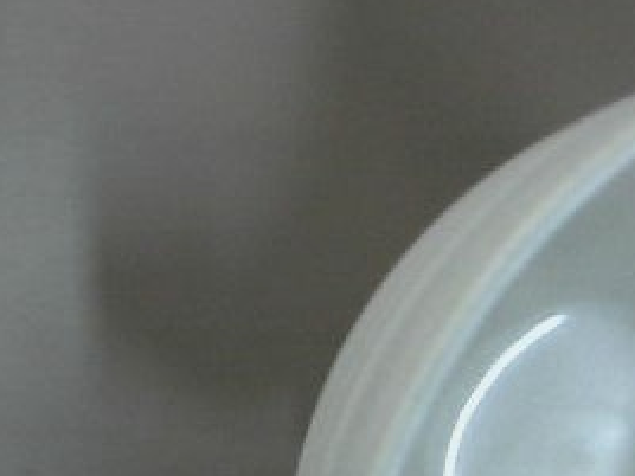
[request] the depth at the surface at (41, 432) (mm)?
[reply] The depth is 236 millimetres.
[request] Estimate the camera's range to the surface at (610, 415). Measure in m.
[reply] Depth: 0.203 metres.
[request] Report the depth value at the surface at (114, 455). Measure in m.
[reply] Close to 0.239 metres.
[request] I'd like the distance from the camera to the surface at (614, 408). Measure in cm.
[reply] It's roughly 20.3 centimetres from the lens.
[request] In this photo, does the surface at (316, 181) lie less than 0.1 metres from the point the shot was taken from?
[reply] No
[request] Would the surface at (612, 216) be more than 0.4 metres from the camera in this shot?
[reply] No
